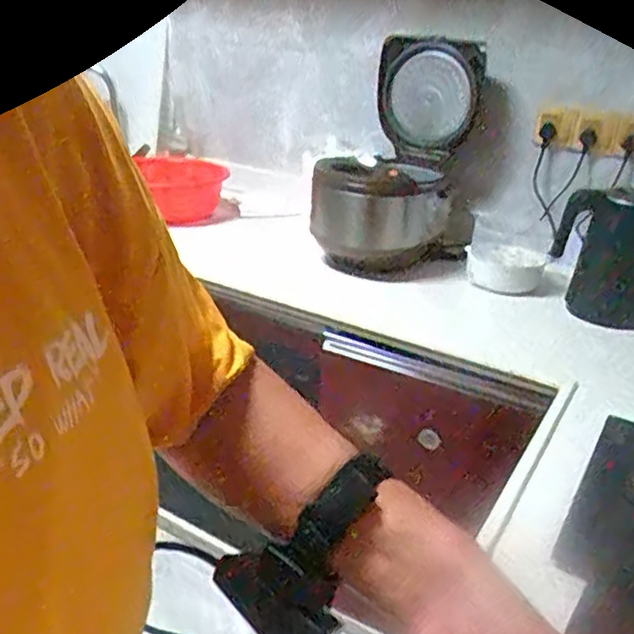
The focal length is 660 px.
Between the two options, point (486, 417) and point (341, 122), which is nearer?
point (486, 417)

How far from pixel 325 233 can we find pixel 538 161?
0.53 metres

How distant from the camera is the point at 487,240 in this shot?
1398mm

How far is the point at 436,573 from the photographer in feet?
1.03

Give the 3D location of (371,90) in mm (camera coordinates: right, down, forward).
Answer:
(131, -546, 1578)

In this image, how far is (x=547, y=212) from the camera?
1.45m

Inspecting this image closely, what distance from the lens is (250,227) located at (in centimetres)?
189.9

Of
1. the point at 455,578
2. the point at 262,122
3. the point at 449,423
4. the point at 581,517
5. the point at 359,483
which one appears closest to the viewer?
the point at 455,578

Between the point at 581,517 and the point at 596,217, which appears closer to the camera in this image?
the point at 581,517

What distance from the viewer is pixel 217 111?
187.6cm

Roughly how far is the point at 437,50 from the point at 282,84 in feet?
1.42

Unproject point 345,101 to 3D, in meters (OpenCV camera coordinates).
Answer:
(0.069, -0.529, 1.606)

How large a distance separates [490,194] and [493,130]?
0.17 meters

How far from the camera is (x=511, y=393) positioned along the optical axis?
109.0cm

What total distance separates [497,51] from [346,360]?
1.05m

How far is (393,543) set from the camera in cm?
33.0

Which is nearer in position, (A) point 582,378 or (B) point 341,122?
(A) point 582,378

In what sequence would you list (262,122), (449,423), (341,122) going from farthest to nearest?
(262,122)
(341,122)
(449,423)

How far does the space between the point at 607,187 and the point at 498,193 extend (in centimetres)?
25.3

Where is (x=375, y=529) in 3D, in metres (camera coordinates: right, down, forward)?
(0.030, 0.109, 0.336)

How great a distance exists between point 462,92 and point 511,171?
229 mm

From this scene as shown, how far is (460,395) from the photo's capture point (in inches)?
46.12

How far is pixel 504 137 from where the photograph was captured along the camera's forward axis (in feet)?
5.04
